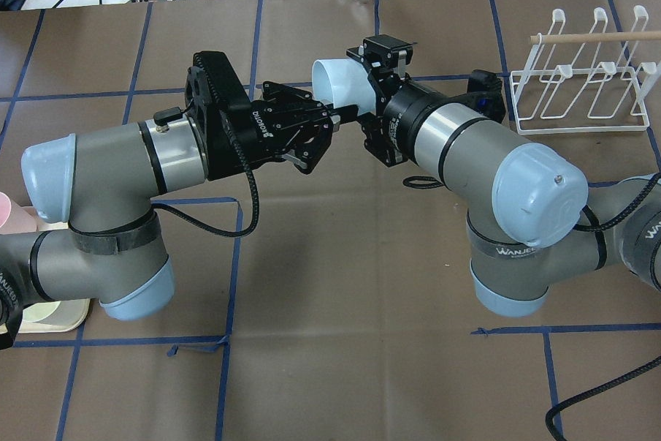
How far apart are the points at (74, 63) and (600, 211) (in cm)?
103.9
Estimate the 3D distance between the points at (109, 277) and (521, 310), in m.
0.41
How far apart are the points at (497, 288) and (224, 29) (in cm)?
83.2
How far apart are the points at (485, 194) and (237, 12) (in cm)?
85.8
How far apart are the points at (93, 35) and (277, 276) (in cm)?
68.8
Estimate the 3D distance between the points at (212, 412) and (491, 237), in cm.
53.2
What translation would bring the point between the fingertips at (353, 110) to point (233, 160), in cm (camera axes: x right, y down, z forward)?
-11.8, 6.6, -8.7
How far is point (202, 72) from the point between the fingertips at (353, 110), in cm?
19.1
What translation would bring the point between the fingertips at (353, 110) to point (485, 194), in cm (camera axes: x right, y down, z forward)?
11.5, 10.1, -18.0
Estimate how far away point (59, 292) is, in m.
0.51
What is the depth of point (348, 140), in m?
0.94
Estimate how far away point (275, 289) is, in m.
0.83
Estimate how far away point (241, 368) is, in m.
0.78
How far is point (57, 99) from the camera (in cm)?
100.4
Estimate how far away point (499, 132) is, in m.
0.44
